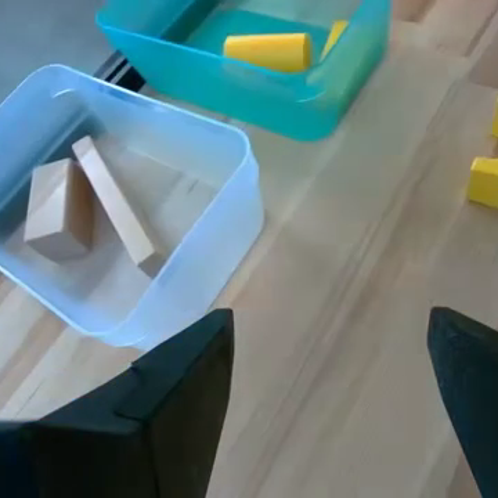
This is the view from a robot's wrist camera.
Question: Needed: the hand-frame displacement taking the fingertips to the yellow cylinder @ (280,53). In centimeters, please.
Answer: 2.3cm left; 8.1cm up; 25.2cm forward

